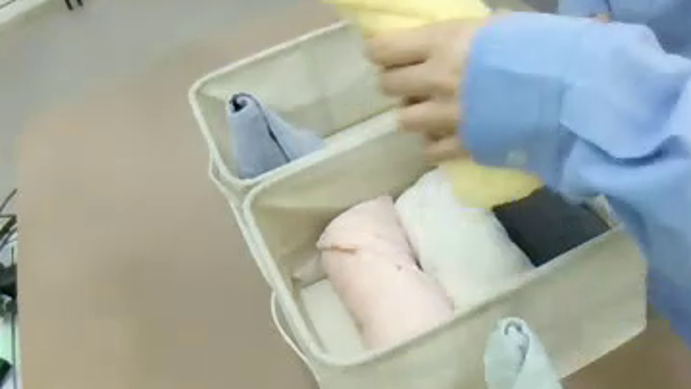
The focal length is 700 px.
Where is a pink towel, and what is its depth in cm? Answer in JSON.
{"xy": [393, 301], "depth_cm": 55.0}
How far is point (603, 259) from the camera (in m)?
0.475
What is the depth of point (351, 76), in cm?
80.1
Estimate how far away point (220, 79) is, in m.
0.753
